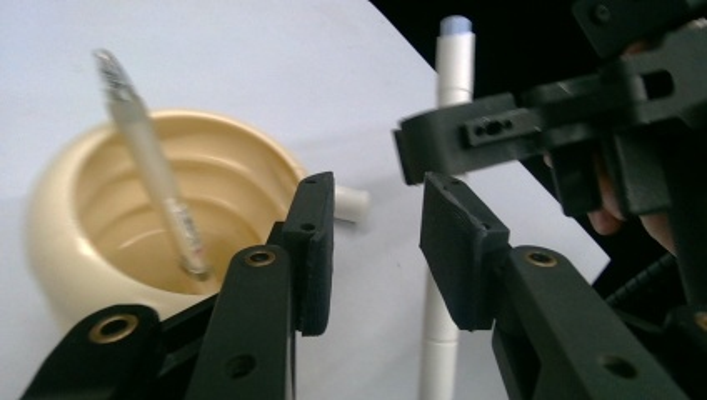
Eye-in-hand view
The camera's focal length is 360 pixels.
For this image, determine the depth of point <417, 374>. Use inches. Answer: 9.3 in.
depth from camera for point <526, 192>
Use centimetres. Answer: 43.4 cm.
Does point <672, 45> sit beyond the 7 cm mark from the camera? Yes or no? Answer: Yes.
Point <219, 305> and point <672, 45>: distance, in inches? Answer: 5.1 in.
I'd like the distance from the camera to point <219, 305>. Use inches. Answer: 2.4 in.
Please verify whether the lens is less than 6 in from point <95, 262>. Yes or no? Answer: Yes.
